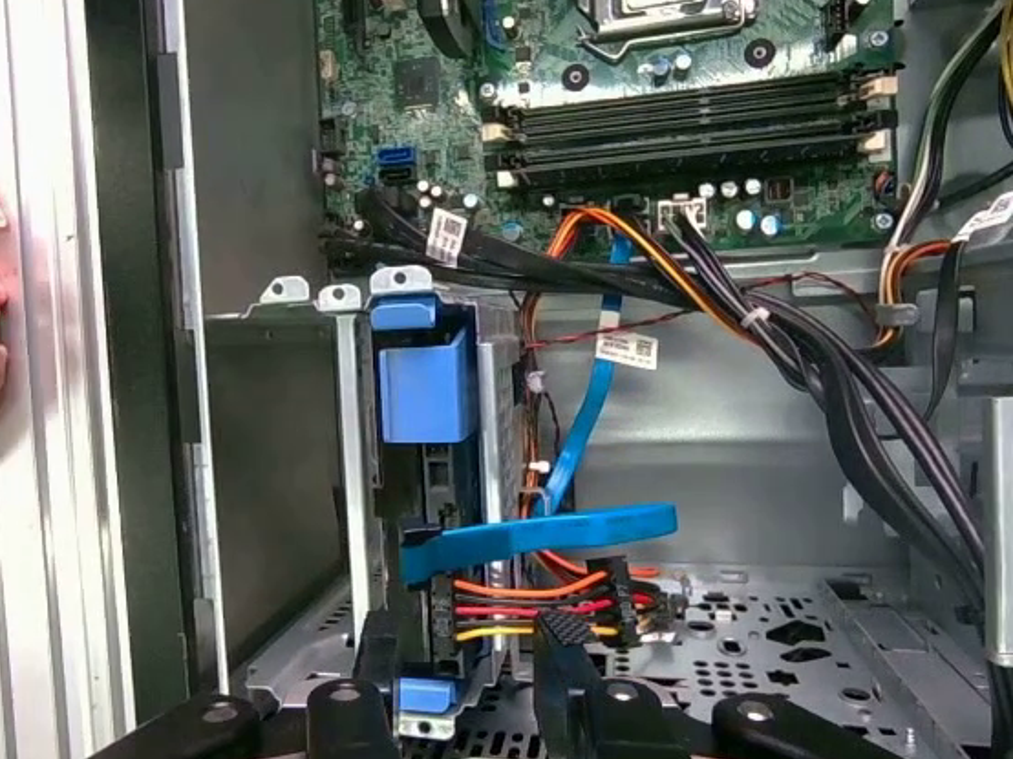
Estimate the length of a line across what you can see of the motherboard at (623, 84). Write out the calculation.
Real size: about 24.3 cm
Endpoints: (320, 84), (895, 84)
Size in the image = 895 - 320 = 575 px
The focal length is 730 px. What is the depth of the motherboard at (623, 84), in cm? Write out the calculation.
Depth = focal length * real size / size in the image = 730 * 24.3 / 575 = 30.9 cm
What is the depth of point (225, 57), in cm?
25.6
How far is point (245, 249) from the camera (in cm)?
26.2
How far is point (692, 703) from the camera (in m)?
0.234
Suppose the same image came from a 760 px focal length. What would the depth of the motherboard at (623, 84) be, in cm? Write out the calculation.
Depth = focal length * real size / size in the image = 760 * 24.3 / 575 = 32.1 cm
